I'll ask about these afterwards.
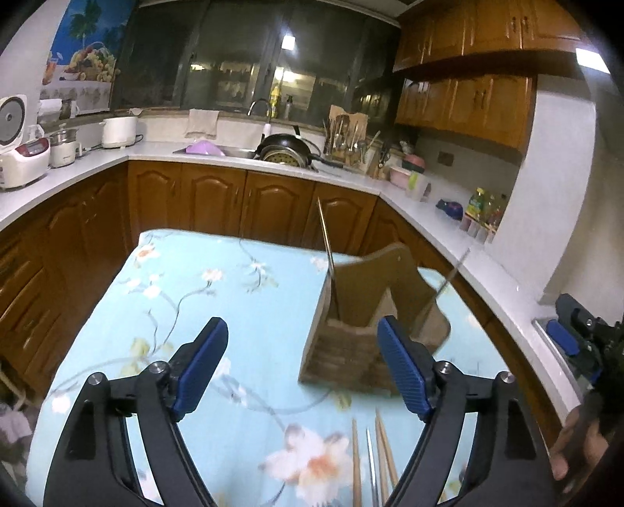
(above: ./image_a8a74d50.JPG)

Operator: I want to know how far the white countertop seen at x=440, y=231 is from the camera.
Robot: About 85.0 cm from the camera.
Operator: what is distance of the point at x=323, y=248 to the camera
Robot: Somewhere near 139.0 cm.
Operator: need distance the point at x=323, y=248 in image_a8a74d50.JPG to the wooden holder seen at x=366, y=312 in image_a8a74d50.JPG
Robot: I'd say 111.7 cm.
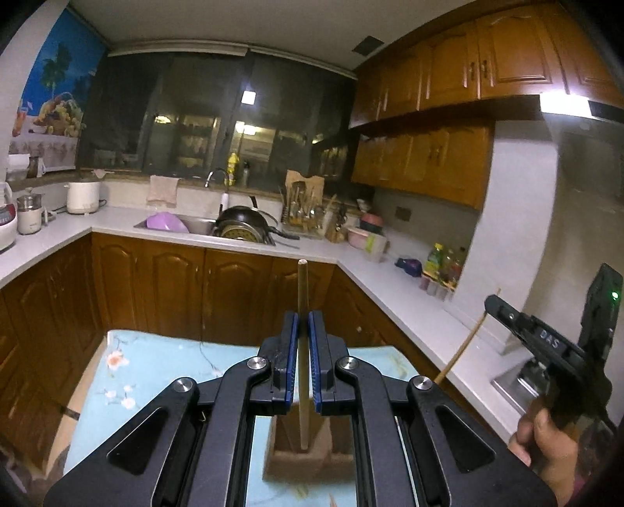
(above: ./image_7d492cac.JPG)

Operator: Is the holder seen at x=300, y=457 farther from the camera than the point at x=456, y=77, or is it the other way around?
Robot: It's the point at x=456, y=77.
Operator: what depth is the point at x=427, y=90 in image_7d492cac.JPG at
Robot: Somewhere near 85.3 cm.
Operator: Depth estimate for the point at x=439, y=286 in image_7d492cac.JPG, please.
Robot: Roughly 99.8 cm.
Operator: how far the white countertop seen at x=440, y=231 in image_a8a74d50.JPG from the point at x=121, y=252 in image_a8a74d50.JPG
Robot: The distance is about 165.2 cm.
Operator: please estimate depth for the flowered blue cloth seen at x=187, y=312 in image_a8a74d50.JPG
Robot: It's roughly 32.8 cm from the lens.
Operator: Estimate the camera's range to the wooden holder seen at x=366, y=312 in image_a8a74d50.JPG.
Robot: 28.0 cm, roughly.
